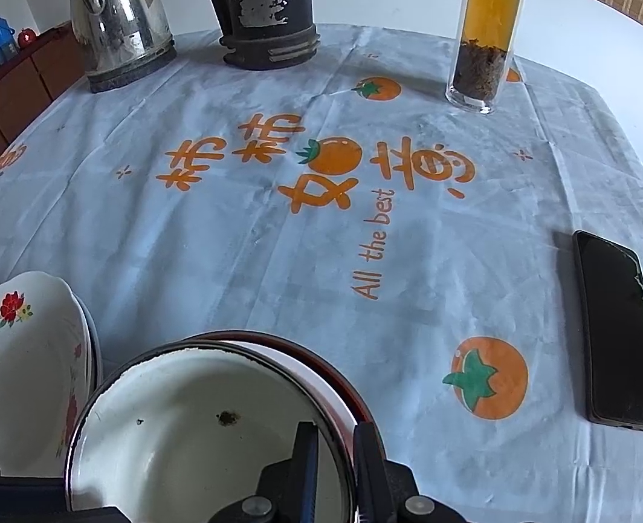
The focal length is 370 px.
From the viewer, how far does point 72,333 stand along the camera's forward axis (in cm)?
18.7

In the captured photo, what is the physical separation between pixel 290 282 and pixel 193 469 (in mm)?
136

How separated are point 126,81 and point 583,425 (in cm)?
69.6

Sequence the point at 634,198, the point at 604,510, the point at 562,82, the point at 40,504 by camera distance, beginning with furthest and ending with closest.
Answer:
the point at 562,82
the point at 634,198
the point at 604,510
the point at 40,504

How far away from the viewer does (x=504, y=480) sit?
0.532ft

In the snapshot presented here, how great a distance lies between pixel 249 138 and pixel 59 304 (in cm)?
22.9

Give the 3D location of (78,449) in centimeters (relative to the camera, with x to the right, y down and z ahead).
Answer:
(-9.2, 6.4, 10.3)

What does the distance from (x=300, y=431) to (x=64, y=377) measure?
0.174 meters

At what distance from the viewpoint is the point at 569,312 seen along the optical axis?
225mm

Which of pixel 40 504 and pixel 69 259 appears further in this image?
pixel 69 259

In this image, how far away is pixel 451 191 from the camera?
11.60 inches

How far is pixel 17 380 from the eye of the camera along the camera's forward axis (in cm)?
19.1

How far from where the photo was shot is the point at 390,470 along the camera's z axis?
88 mm

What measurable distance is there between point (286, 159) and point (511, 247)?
20.2 cm

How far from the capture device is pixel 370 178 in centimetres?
30.5

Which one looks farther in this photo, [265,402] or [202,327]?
[202,327]

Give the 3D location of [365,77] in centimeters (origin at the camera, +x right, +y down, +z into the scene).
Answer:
(5.3, -23.6, 42.7)

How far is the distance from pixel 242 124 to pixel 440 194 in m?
0.211

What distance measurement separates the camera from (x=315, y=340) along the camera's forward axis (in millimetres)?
220

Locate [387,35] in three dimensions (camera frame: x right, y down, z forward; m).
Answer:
(0.104, -0.387, 0.537)

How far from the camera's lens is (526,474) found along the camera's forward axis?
0.163m

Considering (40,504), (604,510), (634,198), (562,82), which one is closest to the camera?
(40,504)

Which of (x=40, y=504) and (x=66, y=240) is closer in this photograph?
(x=40, y=504)
